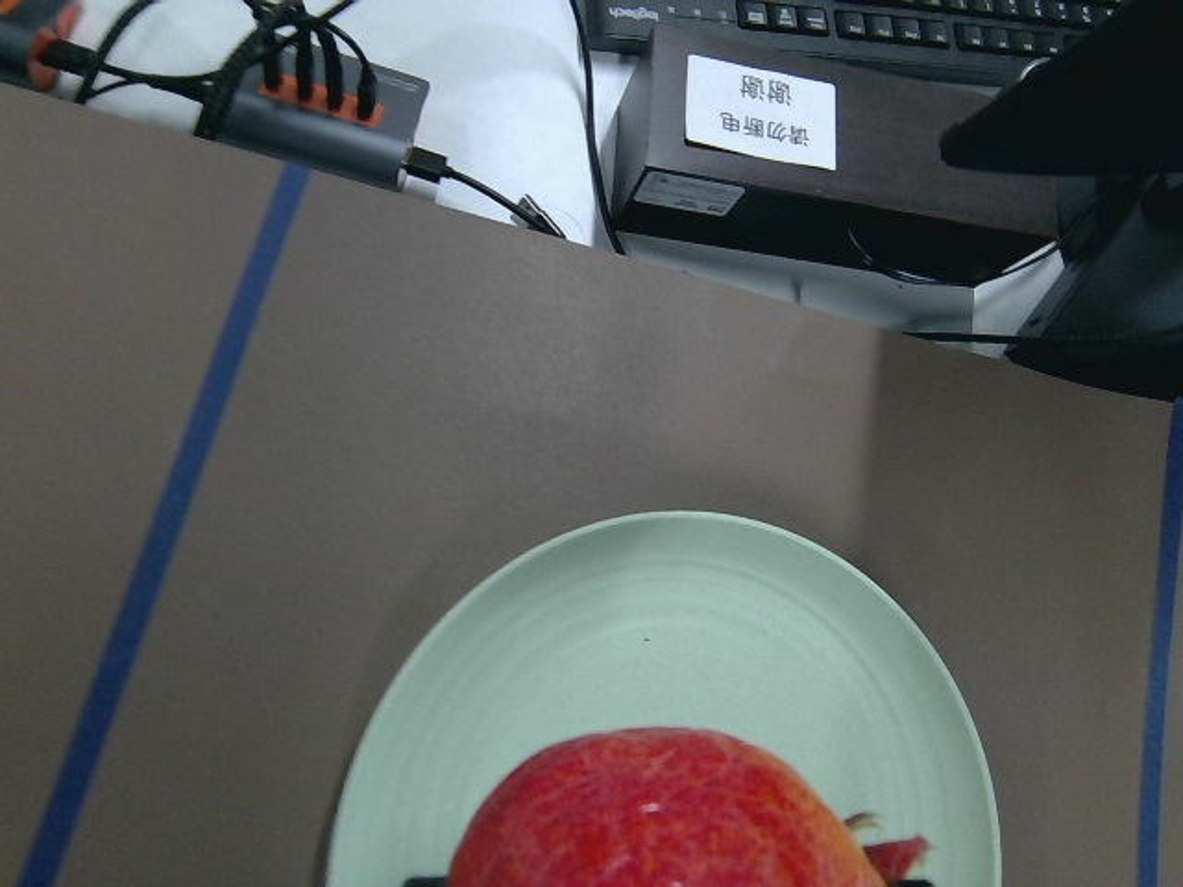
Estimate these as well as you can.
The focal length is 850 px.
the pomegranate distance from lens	0.153 m
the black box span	0.235 m
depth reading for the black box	0.432 m
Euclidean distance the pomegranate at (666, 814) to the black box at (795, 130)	0.369 m
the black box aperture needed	0.103 m
